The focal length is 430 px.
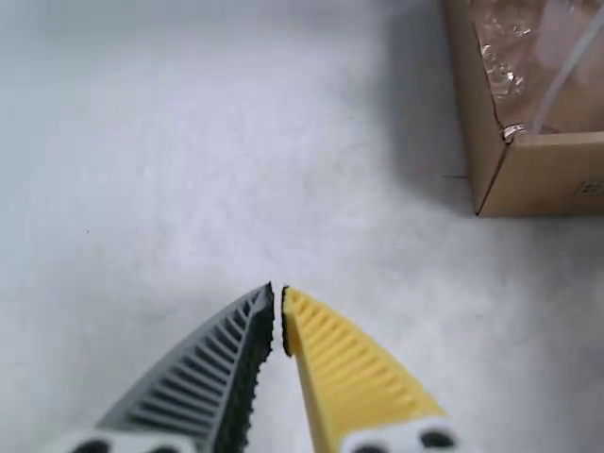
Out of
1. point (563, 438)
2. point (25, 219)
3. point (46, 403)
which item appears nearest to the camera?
point (563, 438)

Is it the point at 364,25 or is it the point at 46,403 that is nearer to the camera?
the point at 46,403

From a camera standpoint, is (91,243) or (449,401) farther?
(91,243)

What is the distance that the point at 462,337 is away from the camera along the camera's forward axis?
16.1 centimetres

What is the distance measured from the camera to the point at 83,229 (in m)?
0.212

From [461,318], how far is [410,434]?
97 millimetres

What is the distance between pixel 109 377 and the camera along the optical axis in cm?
17.7

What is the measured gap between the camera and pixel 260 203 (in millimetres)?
202

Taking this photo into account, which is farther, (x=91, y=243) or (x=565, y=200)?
(x=91, y=243)

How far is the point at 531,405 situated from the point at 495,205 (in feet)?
0.243

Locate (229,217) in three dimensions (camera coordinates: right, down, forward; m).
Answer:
(-0.035, -0.005, 0.202)

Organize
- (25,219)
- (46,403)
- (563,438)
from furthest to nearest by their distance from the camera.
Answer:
1. (25,219)
2. (46,403)
3. (563,438)

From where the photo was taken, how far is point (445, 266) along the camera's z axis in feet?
0.572

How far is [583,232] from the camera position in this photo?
0.171 metres

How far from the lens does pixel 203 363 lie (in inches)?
3.75

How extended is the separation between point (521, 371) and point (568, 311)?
0.029 metres

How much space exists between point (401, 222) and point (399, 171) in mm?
26

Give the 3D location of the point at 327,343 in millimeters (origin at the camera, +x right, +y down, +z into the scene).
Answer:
(6, 28, 105)

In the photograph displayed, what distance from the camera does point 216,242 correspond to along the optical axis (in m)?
0.197

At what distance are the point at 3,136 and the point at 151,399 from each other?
0.239 metres

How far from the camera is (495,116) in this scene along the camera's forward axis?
0.147m

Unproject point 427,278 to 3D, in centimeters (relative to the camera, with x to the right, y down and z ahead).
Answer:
(5.0, 2.1, 17.3)

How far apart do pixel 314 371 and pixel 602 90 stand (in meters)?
0.182
